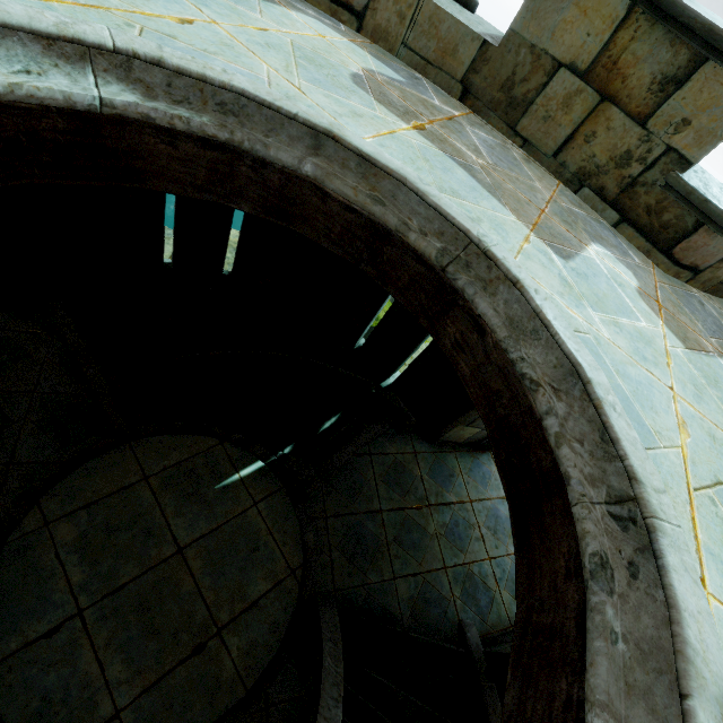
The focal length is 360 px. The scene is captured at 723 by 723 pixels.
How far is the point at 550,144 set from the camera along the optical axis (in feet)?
12.6

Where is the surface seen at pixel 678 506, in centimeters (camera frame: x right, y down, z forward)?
(136, 62, 155)

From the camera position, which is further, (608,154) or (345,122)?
(608,154)

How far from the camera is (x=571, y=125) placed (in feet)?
12.1

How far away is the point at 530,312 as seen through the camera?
1.97 metres

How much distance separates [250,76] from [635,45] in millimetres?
3436

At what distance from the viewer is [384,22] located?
3709 millimetres

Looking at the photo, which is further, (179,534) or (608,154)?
(179,534)

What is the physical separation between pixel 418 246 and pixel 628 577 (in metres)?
1.83

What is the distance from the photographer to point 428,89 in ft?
12.2

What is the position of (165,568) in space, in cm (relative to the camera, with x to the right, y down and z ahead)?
(-230, 243, 424)

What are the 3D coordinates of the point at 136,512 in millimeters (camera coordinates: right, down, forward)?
(-2754, 1843, 4418)

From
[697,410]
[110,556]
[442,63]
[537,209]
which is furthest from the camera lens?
[110,556]

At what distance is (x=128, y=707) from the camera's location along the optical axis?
354 centimetres

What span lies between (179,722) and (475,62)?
736cm

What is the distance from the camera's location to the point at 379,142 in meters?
2.38

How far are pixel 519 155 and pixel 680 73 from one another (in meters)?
1.32

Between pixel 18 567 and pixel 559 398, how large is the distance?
5309 millimetres

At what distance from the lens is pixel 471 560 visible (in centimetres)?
595

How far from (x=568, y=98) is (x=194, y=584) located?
6.65m

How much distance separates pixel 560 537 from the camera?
1.60 metres

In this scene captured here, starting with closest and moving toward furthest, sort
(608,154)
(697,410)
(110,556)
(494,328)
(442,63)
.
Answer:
(494,328) → (697,410) → (608,154) → (442,63) → (110,556)
